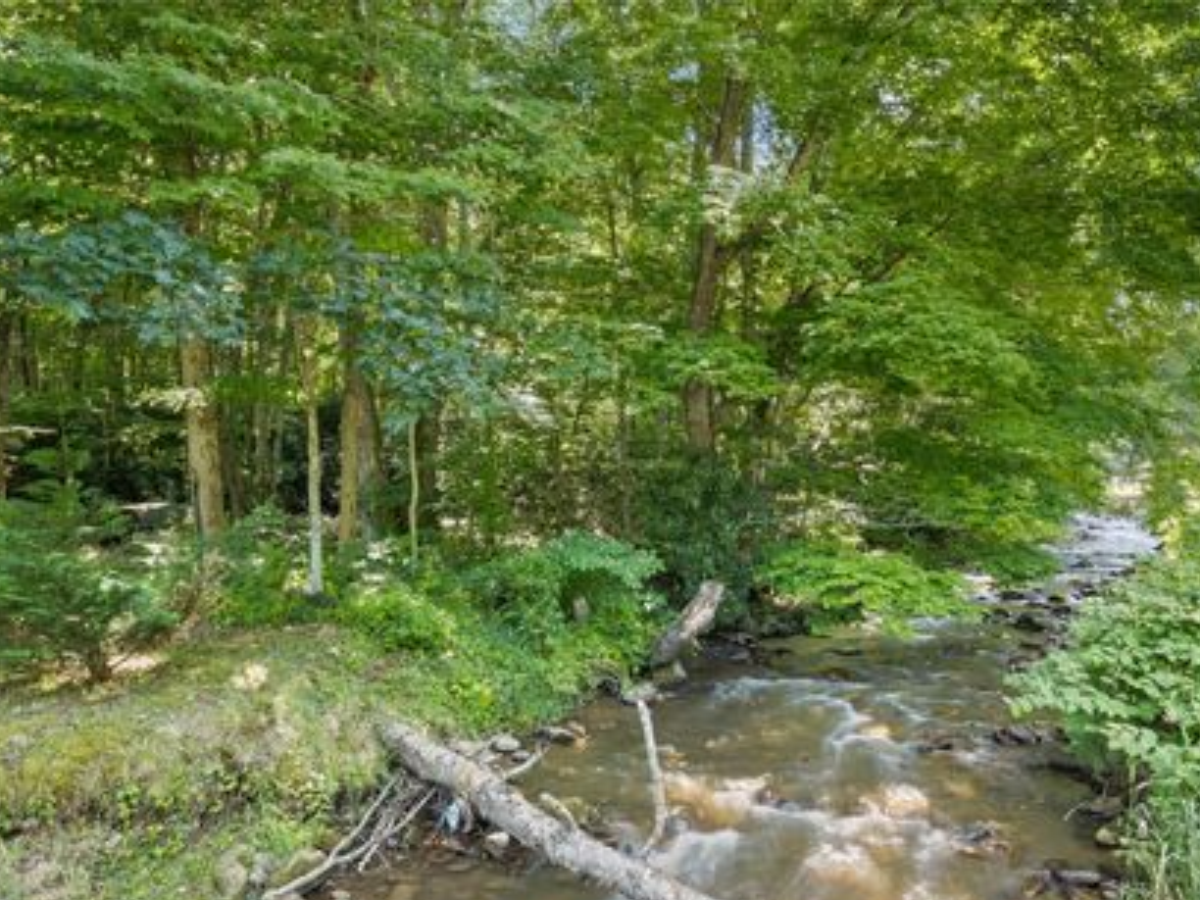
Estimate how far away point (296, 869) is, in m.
4.44
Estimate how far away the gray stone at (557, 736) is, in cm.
666.4
